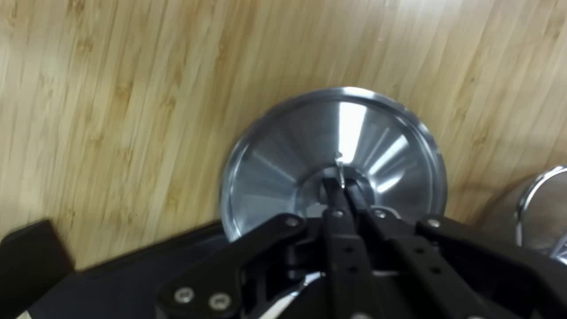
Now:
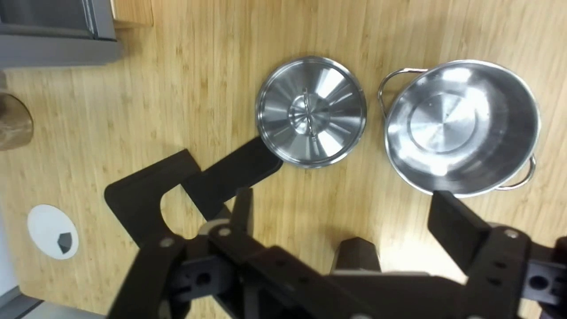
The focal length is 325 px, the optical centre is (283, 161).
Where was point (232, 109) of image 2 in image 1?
[176, 157]
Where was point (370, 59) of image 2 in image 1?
[469, 123]
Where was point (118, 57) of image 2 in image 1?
out of view
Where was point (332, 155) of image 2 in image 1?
hidden
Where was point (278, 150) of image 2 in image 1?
hidden
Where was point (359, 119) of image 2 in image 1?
hidden
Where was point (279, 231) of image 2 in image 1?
out of view
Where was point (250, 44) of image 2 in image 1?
[247, 37]
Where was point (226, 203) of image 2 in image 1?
out of view
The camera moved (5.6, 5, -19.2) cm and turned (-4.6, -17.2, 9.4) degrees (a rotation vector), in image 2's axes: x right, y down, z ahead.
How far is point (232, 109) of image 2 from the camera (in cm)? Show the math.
Match in image 1: (176, 157)
Lens distortion: small
Corrected for the turn = (176, 157) rotated by (4.6, 17.2, -9.4) degrees = (275, 141)
Parallax in x = 275 - 232 = 43 px
Pixels from centre = 275 - 283 = -8 px
Depth = (focal length * move right - pixels from centre * move ahead) / parallax = (325 * 5.6 - (-8) * (-19.2)) / 43 = (1820 - 153.6) / 43 = 1666.4 / 43 = 38.8 cm
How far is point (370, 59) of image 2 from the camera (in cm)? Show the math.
Match in image 1: (469, 123)
Lens distortion: small
Corrected for the turn = (469, 123) rotated by (4.6, 17.2, -9.4) degrees = (622, 34)
Parallax in x = 622 - 370 = 252 px
Pixels from centre = 622 - 283 = 339 px
Depth = (focal length * move right - pixels from centre * move ahead) / parallax = (325 * 5.6 - 339 * (-19.2)) / 252 = (1820 - (-6508.8)) / 252 = 8328.8 / 252 = 33.1 cm
